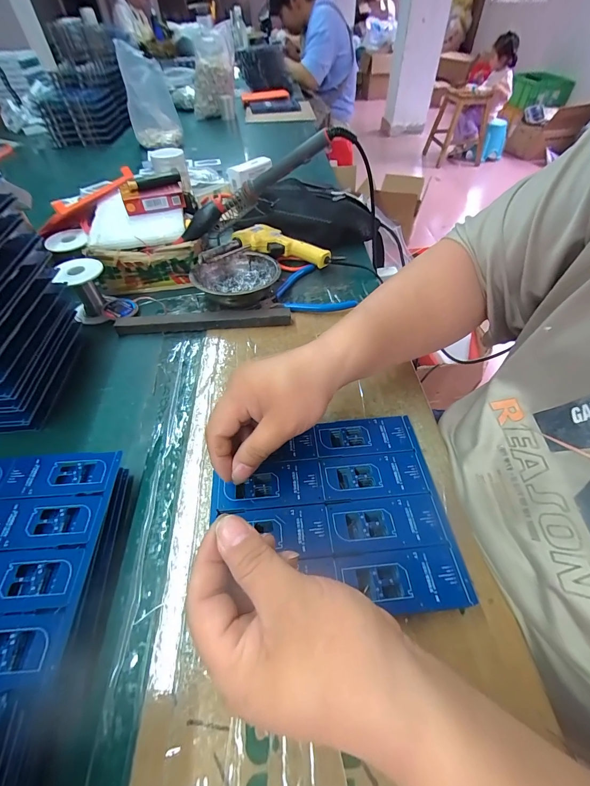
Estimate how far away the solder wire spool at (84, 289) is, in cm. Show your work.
Edges: (83, 257), (83, 324)
True size ≈ 9.3 cm
Size in pixels = 324 - 257 = 67 px
Focal length ≈ 330 px
Distance from the camera = focal length × true size / size in pixels = 330 × 9.3 / 67 = 45.8 cm
